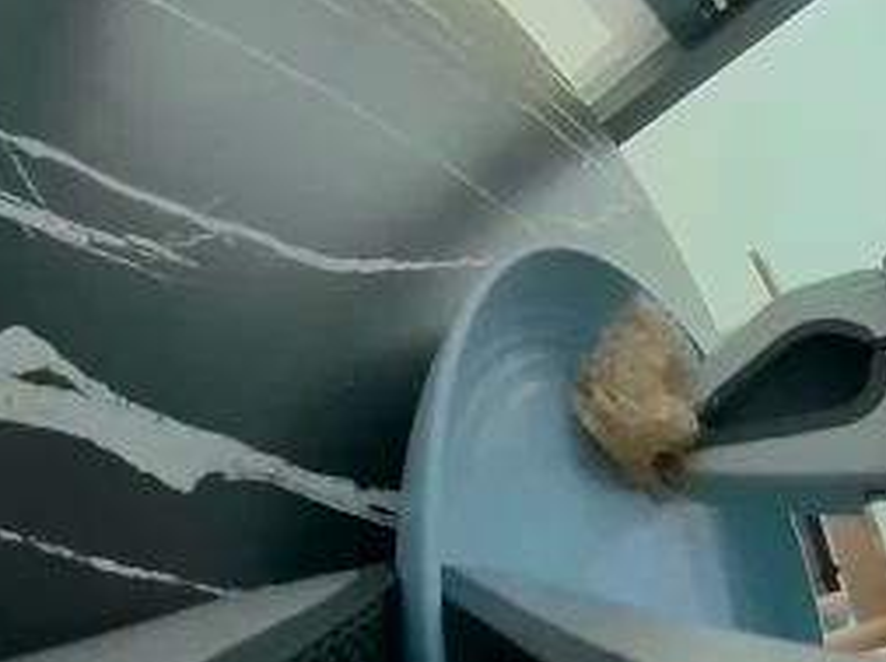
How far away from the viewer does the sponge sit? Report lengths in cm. 18.0
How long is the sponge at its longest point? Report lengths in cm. 6.8
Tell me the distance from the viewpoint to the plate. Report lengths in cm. 14.9
